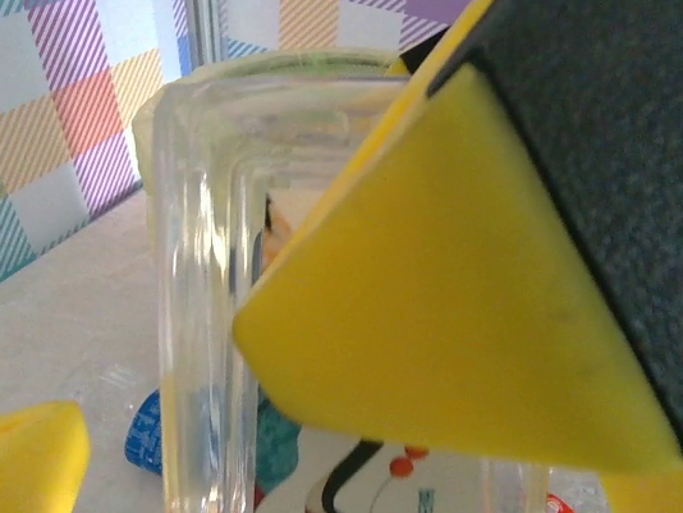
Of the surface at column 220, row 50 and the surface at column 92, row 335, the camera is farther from the surface at column 220, row 50.
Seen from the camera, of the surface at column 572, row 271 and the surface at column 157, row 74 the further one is the surface at column 157, row 74.
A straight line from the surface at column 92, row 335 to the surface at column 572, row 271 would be 558 millimetres long.
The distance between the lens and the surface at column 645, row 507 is 82 millimetres.
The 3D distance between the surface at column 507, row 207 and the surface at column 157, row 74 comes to 749 millimetres.
